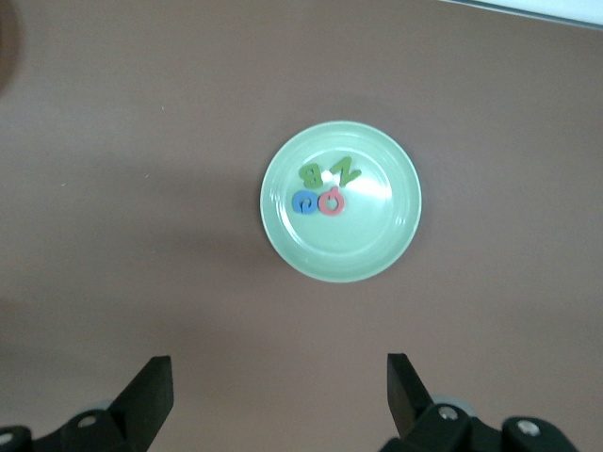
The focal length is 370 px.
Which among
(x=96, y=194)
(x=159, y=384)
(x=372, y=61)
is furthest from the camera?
(x=96, y=194)

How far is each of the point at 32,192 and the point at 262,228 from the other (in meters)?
0.319

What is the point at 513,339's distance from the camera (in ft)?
1.574

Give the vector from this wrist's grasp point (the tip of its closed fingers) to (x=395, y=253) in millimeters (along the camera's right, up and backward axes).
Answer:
(125, 27, -292)

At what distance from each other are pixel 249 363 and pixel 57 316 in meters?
0.280

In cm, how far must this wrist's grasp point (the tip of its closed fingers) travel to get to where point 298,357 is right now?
35.4

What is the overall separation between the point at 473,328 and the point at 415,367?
3.70 inches

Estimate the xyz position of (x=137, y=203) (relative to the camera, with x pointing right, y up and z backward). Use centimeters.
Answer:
(-22.3, 3.2, -48.6)

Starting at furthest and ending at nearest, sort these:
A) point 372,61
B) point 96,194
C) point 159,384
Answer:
point 96,194
point 372,61
point 159,384

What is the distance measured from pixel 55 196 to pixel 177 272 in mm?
196

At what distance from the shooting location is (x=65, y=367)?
51.7cm

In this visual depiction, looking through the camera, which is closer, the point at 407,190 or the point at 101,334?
the point at 407,190

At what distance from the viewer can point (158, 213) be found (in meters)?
0.486

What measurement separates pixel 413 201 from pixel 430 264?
0.090 metres

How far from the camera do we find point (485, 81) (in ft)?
1.462

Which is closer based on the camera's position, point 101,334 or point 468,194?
point 468,194

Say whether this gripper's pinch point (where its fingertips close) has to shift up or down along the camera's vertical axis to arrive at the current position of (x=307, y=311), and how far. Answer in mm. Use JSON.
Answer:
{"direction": "down", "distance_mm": 53}

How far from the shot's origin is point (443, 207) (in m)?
0.466

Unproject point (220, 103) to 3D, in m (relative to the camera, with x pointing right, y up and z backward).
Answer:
(-0.106, 0.159, -0.465)

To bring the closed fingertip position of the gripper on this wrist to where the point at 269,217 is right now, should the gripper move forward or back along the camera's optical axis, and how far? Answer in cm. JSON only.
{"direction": "forward", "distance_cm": 29.7}

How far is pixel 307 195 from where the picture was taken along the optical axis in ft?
1.525

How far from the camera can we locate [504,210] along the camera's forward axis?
46.2cm

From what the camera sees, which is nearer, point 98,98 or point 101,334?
point 98,98

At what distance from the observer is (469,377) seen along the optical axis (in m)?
0.488

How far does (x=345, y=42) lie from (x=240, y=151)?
18.7 cm

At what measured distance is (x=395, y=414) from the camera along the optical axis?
134 millimetres

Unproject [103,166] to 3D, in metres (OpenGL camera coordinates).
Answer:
(-0.268, 0.082, -0.483)
